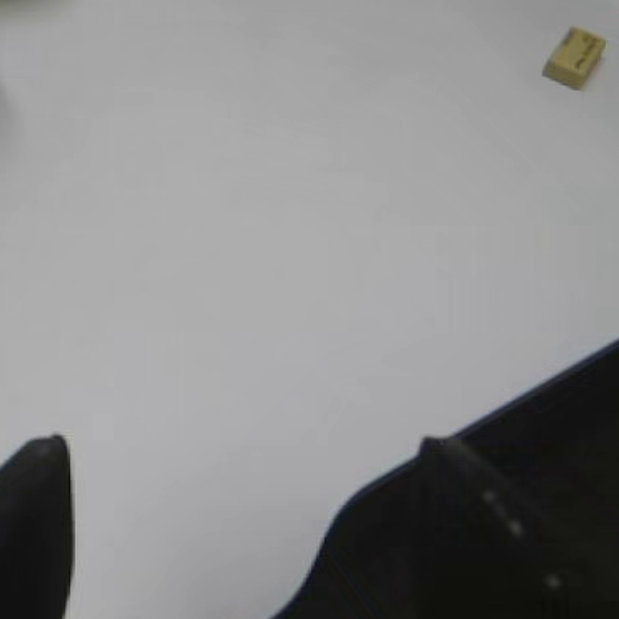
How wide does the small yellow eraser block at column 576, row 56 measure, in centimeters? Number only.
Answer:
2.1
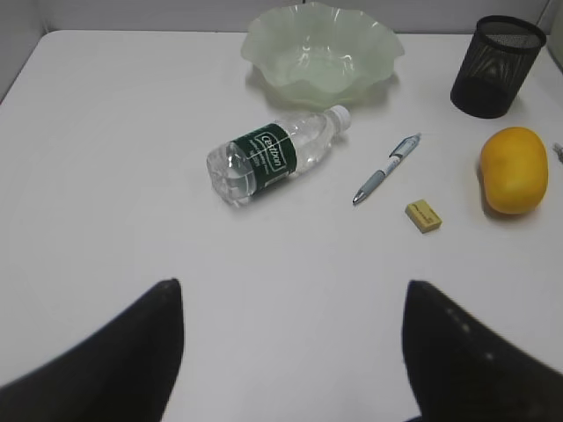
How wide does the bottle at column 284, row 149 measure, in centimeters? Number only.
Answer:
6.0
